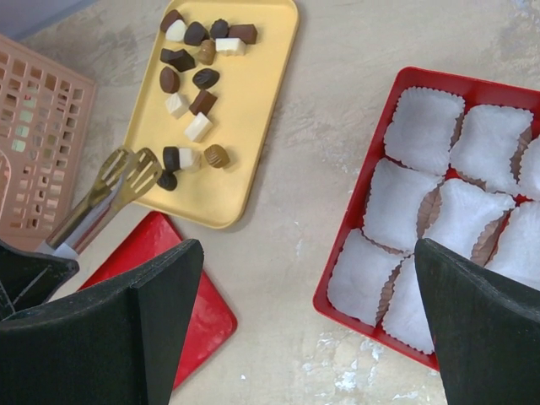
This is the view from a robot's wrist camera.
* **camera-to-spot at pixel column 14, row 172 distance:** 52.9cm
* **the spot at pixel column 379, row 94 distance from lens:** 40.3cm
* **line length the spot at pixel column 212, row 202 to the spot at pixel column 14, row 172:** 27.5cm
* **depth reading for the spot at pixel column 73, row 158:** 59.9cm
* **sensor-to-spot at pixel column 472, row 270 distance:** 9.9cm
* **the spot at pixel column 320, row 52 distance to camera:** 44.5cm
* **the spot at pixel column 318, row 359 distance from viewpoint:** 38.9cm
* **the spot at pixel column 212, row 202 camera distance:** 48.0cm
